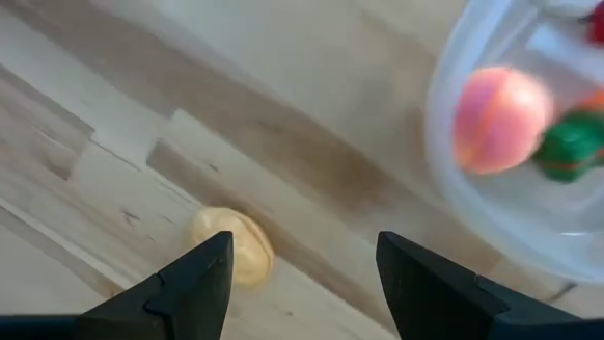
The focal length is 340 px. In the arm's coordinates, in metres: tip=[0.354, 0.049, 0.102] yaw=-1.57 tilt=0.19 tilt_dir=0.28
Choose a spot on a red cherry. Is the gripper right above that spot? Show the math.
Red cherry: pixel (596, 31)
Spot straight below the gripper: (306, 188)
Error right in the image ~ 0.165 m
Error up in the image ~ 0.095 m
Image right, in the arm's axes = (cos(yaw), sin(yaw)) = (cos(-1.57), sin(-1.57)) = (0.001, -1.000)
Image up, in the arm's axes = (-sin(yaw), cos(yaw)) = (1.000, 0.001)
Move = error right * image right + error up * image up = 0.165 * (0.001, -1.000) + 0.095 * (1.000, 0.001) = (0.095, -0.165) m
New position = tip + move = (0.354, 0.049) + (0.095, -0.165) = (0.449, -0.116) m
Distance to move = sqrt(0.095**2 + (-0.165)**2) = 0.190 m
Lined up (within 0.02 m)? 0.190 >= 0.02, so no
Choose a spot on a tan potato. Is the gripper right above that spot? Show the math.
Tan potato: pixel (215, 219)
Spot straight below the gripper: (306, 188)
Error right in the image ~ -0.063 m
Error up in the image ~ -0.021 m
Image right, in the arm's axes = (cos(yaw), sin(yaw)) = (cos(-1.57), sin(-1.57)) = (0.001, -1.000)
Image up, in the arm's axes = (-sin(yaw), cos(yaw)) = (1.000, 0.001)
Move = error right * image right + error up * image up = -0.063 * (0.001, -1.000) + (-0.021) * (1.000, 0.001) = (-0.021, 0.063) m
New position = tip + move = (0.354, 0.049) + (-0.021, 0.063) = (0.333, 0.112) m
Distance to move = sqrt((-0.021)**2 + 0.063**2) = 0.066 m
Lined up (within 0.02 m)? 0.066 >= 0.02, so no
